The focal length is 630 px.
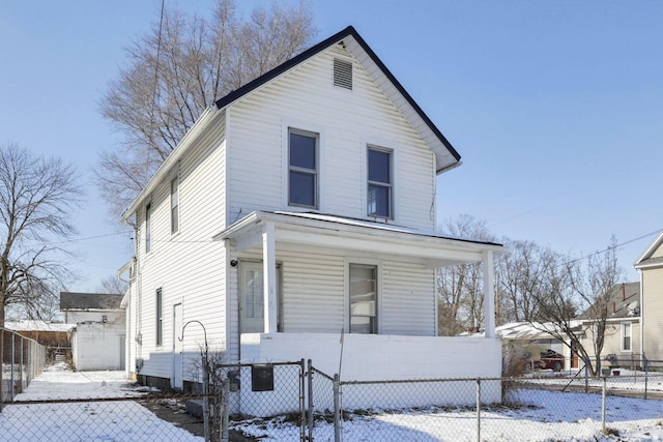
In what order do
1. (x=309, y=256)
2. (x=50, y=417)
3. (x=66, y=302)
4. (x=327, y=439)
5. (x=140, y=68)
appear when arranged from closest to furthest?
(x=327, y=439), (x=50, y=417), (x=309, y=256), (x=140, y=68), (x=66, y=302)

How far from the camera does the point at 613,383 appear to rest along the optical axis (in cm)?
1956

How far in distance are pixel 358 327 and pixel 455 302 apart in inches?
1181

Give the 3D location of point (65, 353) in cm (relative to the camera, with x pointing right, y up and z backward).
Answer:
(-1707, -852, -4022)

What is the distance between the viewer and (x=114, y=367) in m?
30.5

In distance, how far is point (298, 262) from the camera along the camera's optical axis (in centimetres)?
1257

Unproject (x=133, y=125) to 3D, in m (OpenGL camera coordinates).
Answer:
(-8.22, 3.95, -25.95)

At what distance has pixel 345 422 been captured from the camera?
9.62 m

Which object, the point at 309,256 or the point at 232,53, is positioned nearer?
the point at 309,256

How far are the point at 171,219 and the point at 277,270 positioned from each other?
4487 mm

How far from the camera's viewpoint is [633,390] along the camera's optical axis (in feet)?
54.4

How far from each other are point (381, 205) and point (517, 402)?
506cm

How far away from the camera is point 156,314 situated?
17.0 metres

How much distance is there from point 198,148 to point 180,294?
348 centimetres

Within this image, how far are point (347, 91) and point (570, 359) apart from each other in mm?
22779

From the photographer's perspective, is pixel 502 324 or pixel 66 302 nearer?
pixel 502 324

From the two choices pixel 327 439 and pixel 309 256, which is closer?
pixel 327 439

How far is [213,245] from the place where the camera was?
40.9 feet

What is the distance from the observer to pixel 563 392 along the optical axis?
611 inches

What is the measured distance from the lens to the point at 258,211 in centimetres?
1034

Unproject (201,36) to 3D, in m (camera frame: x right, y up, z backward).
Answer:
(-5.41, 7.67, -26.05)

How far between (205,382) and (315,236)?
4419 millimetres

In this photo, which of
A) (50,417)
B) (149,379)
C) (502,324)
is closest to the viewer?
(50,417)
